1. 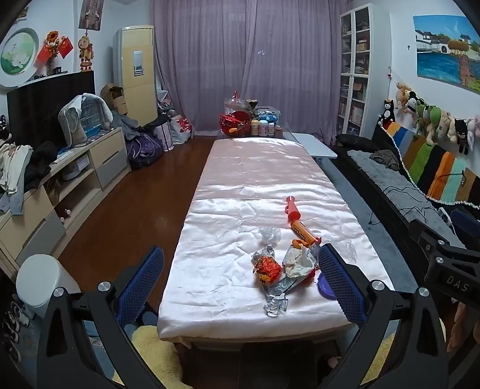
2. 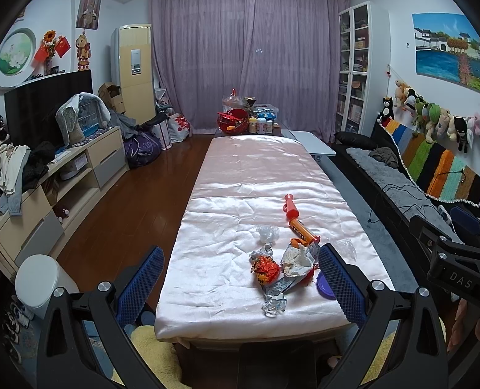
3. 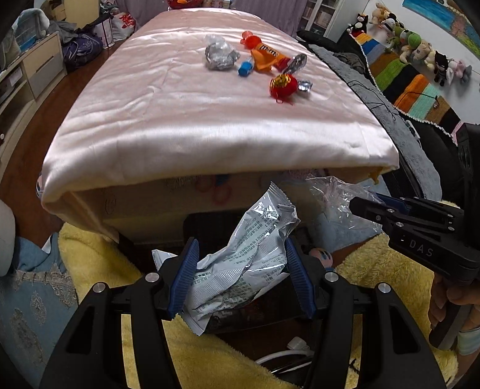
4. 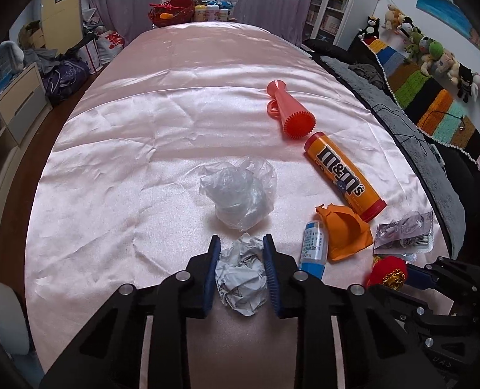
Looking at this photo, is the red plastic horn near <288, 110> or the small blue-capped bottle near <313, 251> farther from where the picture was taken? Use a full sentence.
As for the red plastic horn near <288, 110> and the small blue-capped bottle near <313, 251>, the farther away is the red plastic horn.
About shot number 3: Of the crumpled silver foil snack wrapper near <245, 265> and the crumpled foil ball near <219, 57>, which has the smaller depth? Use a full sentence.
From the camera's viewpoint, the closer of the crumpled silver foil snack wrapper near <245, 265> and the crumpled foil ball near <219, 57> is the crumpled silver foil snack wrapper.
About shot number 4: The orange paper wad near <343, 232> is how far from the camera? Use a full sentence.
The camera depth at the orange paper wad near <343, 232> is 118 millimeters.
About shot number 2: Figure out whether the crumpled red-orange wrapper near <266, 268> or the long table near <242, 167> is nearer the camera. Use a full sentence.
Between the crumpled red-orange wrapper near <266, 268> and the long table near <242, 167>, the nearer to the camera turns out to be the crumpled red-orange wrapper.
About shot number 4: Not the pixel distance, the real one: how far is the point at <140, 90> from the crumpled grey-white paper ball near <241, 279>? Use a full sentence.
The vector from the point at <140, 90> to the crumpled grey-white paper ball near <241, 279> has a length of 270 millimeters.
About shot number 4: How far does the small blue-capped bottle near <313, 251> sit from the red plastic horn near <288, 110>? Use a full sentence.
The red plastic horn near <288, 110> and the small blue-capped bottle near <313, 251> sit about 142 millimeters from each other.
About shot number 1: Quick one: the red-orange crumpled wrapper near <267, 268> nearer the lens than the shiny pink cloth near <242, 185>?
yes
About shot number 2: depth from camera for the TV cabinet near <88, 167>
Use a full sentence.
The TV cabinet near <88, 167> sits 1139 millimeters from the camera.
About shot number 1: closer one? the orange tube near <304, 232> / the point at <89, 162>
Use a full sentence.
Of the orange tube near <304, 232> and the point at <89, 162>, the shallower in depth is the orange tube near <304, 232>.
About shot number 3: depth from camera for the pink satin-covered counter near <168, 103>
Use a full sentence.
The z-distance from the camera to the pink satin-covered counter near <168, 103> is 189 millimeters.
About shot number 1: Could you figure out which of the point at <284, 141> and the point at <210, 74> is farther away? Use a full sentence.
Of the two, the point at <284, 141> and the point at <210, 74>, the farther is the point at <210, 74>.
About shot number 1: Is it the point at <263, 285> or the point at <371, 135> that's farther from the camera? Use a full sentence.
Comparing the point at <371, 135> and the point at <263, 285>, the more distant object is the point at <371, 135>.
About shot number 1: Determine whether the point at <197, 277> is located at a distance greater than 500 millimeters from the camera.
no
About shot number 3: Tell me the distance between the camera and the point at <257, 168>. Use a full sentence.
Measured from the camera, the point at <257, 168> is 193 millimeters away.
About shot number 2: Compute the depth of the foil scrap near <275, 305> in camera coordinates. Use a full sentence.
In camera coordinates, the foil scrap near <275, 305> has a depth of 319 millimeters.
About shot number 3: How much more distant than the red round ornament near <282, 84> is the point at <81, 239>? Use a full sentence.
The depth gap between the red round ornament near <282, 84> and the farther point at <81, 239> is 92 millimeters.
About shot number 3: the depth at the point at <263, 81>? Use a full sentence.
The image puts the point at <263, 81> at a depth of 252 millimeters.
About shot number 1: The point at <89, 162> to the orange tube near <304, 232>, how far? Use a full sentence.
As the crow flies, the point at <89, 162> to the orange tube near <304, 232> is 1534 millimeters.
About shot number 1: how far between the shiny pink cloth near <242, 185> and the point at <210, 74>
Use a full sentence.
The estimated distance from the point at <210, 74> to the shiny pink cloth near <242, 185> is 2110 millimeters.
